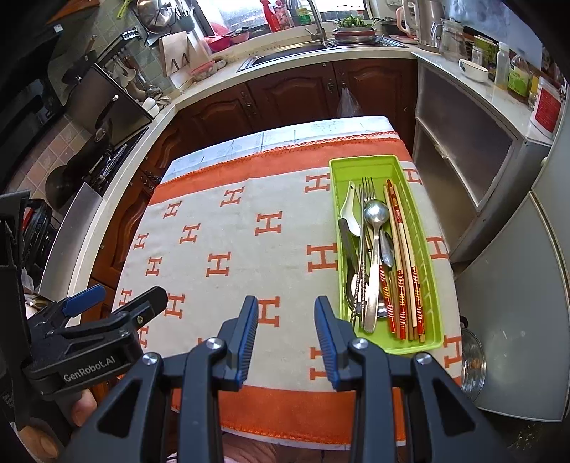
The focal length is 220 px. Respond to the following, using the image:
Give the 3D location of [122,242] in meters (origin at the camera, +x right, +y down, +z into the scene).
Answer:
(-0.500, -0.009, 0.533)

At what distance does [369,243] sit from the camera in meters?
0.28

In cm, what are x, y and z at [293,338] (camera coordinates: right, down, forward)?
(1.0, 12.1, 26.6)

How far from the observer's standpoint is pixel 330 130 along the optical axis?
467 millimetres

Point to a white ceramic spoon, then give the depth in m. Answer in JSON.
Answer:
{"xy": [350, 210], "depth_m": 0.326}

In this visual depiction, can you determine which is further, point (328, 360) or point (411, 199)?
point (411, 199)

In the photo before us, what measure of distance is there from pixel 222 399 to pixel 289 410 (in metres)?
0.10

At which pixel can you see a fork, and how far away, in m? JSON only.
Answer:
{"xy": [368, 188], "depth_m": 0.338}

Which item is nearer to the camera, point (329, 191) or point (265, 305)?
point (265, 305)

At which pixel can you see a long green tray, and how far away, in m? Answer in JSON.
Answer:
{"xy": [384, 167], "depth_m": 0.332}

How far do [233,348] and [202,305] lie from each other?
283 millimetres

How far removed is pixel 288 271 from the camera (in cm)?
31.6

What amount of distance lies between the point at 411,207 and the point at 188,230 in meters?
0.41

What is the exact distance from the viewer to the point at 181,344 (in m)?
0.30

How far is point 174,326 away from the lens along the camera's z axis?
32.1cm

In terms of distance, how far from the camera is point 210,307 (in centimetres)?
32.1

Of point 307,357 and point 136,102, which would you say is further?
point 136,102

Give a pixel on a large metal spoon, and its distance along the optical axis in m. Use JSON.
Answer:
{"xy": [374, 228], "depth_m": 0.289}

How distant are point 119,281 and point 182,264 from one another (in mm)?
224

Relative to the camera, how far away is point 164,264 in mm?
396

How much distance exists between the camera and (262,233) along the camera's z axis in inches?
14.26
